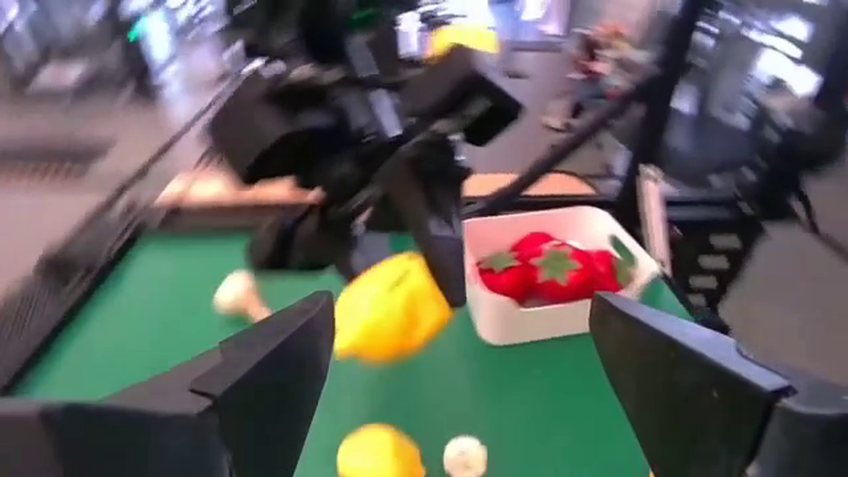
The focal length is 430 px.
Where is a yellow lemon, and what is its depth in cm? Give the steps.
Location: (378, 451)
Edge pixels: (338, 449), (418, 449)
Size in the image = 418 - 338 = 80 px
Real size ≈ 6.3 cm
Depth = focal length · real size / size in the image = 430 · 6.3 / 80 = 33.9 cm
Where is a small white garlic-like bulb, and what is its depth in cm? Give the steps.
Location: (467, 455)
Edge pixels: (443, 456), (486, 456)
Size in the image = 486 - 443 = 43 px
Real size ≈ 3.5 cm
Depth = focal length · real size / size in the image = 430 · 3.5 / 43 = 35.0 cm
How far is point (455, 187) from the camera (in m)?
0.241
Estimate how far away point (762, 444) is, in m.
0.061
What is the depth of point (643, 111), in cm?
57.6
